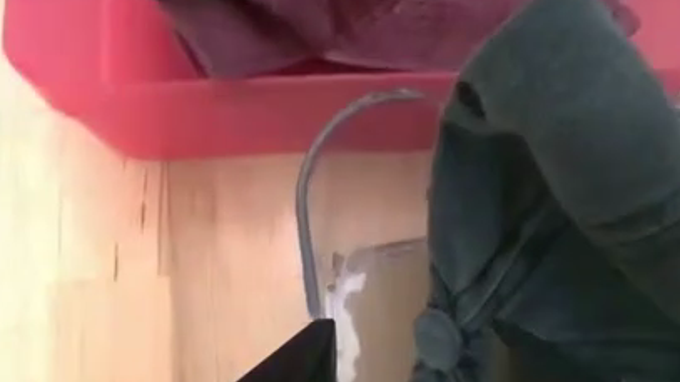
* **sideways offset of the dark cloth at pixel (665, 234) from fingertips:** right by 61 millimetres
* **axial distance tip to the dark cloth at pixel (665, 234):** 24 millimetres
